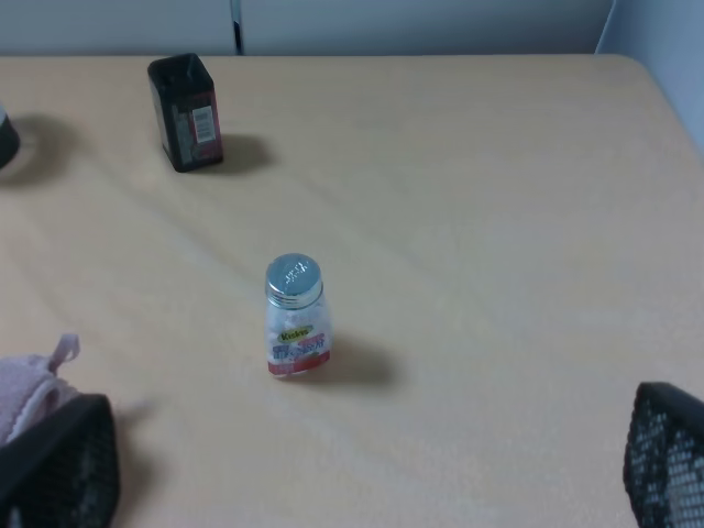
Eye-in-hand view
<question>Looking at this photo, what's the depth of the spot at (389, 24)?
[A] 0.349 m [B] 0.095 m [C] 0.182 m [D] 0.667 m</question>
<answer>D</answer>
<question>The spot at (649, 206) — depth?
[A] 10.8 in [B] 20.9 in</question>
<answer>B</answer>
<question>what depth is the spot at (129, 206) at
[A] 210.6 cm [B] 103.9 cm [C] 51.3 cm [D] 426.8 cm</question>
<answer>C</answer>
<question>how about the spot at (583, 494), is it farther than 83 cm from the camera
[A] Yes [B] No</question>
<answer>B</answer>
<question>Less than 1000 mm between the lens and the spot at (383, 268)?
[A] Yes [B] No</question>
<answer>A</answer>
